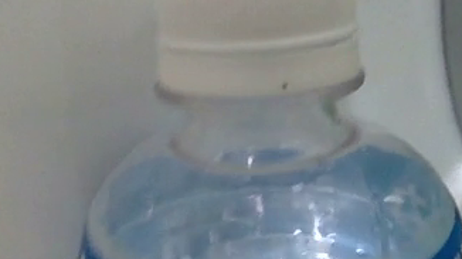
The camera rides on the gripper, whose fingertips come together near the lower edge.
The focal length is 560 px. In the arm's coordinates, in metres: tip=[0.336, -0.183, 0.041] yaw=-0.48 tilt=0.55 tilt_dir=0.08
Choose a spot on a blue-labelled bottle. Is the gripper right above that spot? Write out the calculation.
Blue-labelled bottle: pixel (274, 251)
Going straight down, the gripper lands at: (226, 255)
Offset right in the image ≈ -0.003 m
Offset up in the image ≈ 0.012 m
Image right, in the arm's axes = (cos(yaw), sin(yaw)) = (cos(-0.48), sin(-0.48)) = (0.887, -0.462)
Image up, in the arm's axes = (-sin(yaw), cos(yaw)) = (0.462, 0.887)
Move = offset right · image right + offset up · image up = -0.003 · (0.887, -0.462) + 0.012 · (0.462, 0.887) = (0.003, 0.012) m
Goal = tip + move = (0.336, -0.183) + (0.003, 0.012) = (0.339, -0.171) m
Distance to move = √(0.003² + 0.012²) = 0.012 m
Lined up (within 0.02 m)? 0.012 < 0.02, so yes
